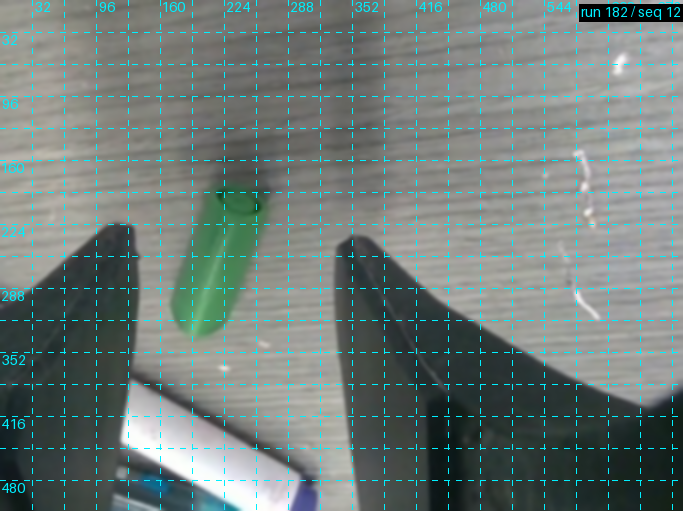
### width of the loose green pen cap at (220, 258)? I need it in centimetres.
about 1.2 cm

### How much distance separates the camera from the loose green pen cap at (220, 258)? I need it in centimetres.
about 16.0 cm

